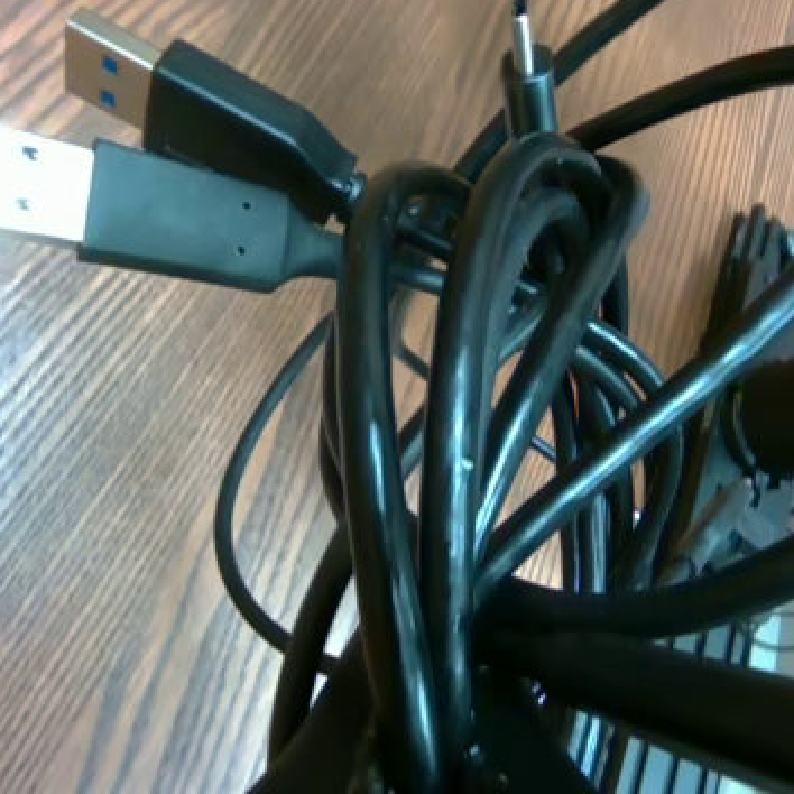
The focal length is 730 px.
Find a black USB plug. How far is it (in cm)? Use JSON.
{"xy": [153, 214], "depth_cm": 8.9}
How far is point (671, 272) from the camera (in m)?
0.42
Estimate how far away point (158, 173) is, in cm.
8.8
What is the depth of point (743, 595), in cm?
8.3
